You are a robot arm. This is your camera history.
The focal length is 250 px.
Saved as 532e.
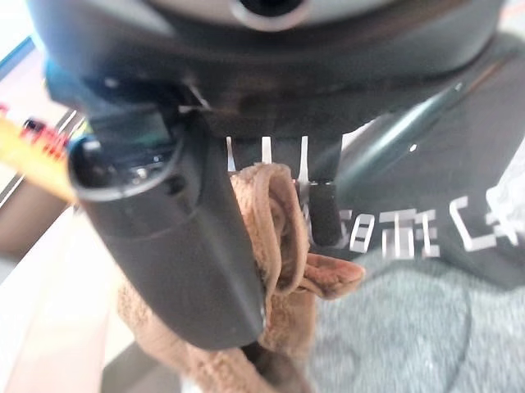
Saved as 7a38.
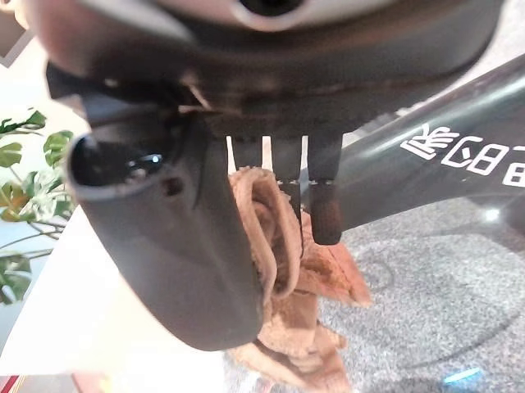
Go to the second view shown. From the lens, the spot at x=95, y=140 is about 52mm away.
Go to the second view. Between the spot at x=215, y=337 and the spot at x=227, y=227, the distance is 40mm.
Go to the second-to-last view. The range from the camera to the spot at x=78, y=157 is 54mm.
